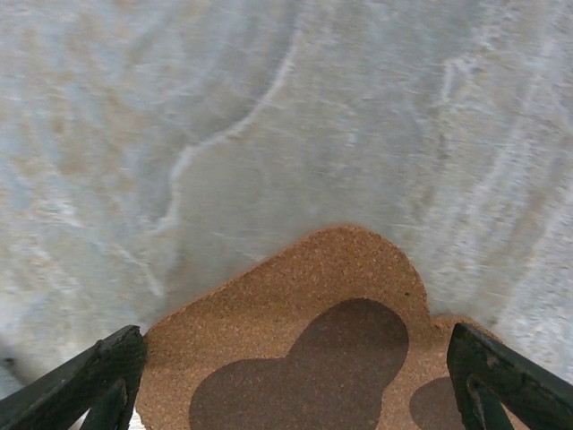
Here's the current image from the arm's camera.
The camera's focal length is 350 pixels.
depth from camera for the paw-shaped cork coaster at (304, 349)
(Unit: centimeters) Somewhere near 10.5 centimeters.
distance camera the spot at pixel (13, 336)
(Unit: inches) About 4.0 inches.
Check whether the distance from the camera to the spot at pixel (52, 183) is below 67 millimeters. Nope
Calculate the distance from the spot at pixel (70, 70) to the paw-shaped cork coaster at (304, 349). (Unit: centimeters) approx 10.4 centimeters
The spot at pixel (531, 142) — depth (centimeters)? Somewhere near 10.3 centimeters.
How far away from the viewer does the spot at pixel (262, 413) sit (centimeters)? I'd estimate 10.7 centimeters.
